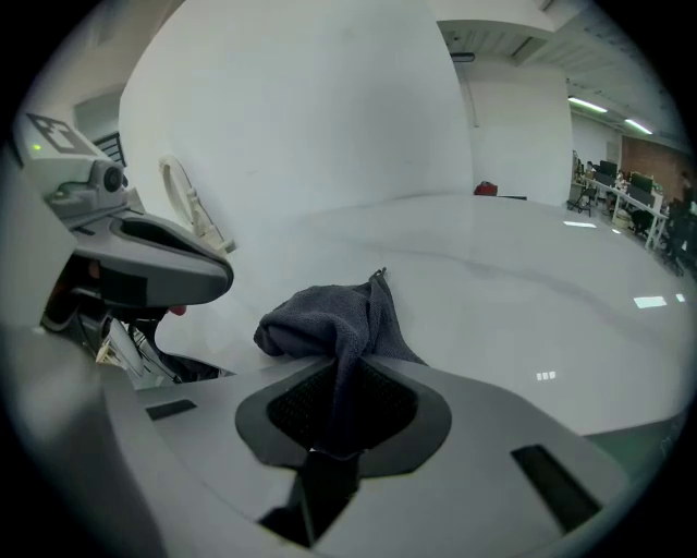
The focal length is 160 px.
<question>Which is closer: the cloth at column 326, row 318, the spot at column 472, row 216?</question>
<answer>the cloth at column 326, row 318</answer>
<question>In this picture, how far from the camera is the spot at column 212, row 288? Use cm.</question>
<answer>7.9 centimeters</answer>
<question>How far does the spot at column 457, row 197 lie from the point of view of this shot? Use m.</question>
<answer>0.362 meters</answer>
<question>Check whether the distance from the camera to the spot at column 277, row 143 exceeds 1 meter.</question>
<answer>no</answer>
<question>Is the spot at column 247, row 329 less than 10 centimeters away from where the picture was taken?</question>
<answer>no</answer>
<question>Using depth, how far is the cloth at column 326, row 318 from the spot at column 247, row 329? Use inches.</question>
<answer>6.0 inches</answer>
